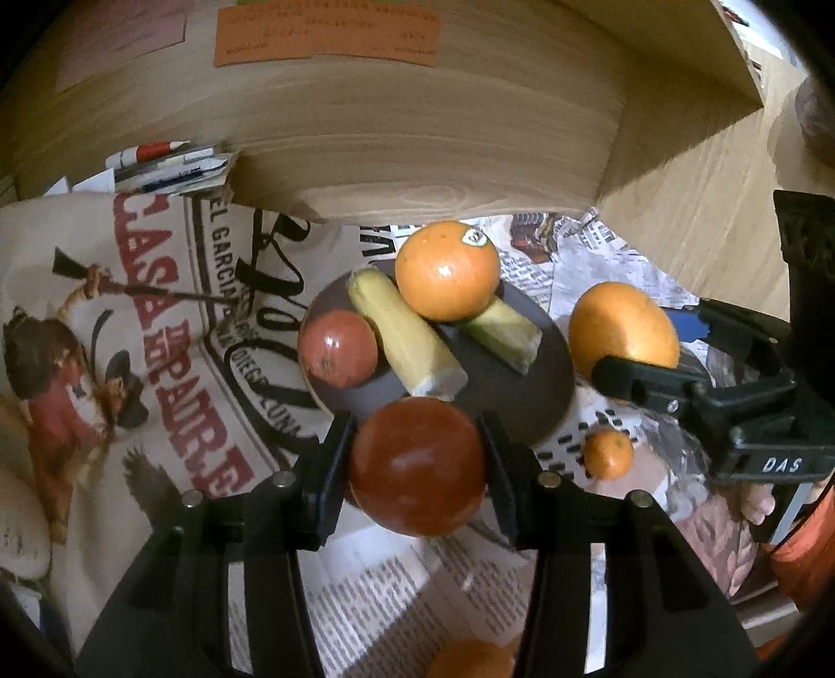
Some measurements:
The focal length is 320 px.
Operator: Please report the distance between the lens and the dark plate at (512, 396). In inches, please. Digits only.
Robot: 8
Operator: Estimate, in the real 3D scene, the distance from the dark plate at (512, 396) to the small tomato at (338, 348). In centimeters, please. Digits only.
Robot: 12
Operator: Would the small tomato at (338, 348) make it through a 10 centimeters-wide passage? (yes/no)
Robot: Yes.
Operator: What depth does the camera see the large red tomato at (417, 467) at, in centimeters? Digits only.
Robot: 9
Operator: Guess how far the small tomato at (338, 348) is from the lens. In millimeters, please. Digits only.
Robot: 170
